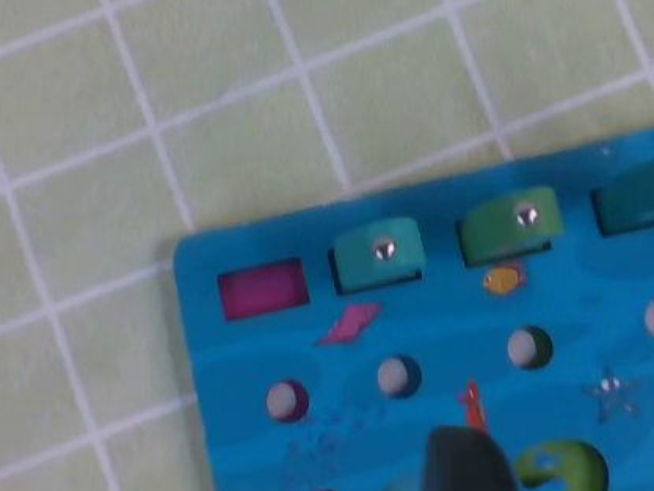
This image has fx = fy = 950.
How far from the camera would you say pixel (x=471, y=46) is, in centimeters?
About 29.1 cm from the camera.
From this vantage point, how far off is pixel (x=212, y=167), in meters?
It's about 0.284 m away.
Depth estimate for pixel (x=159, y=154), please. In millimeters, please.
Depth: 285 mm.
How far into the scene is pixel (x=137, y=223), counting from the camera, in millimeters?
That's 281 mm.
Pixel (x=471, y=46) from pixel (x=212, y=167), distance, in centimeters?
My estimate is 8.5 cm.
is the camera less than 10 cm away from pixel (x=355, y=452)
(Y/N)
N
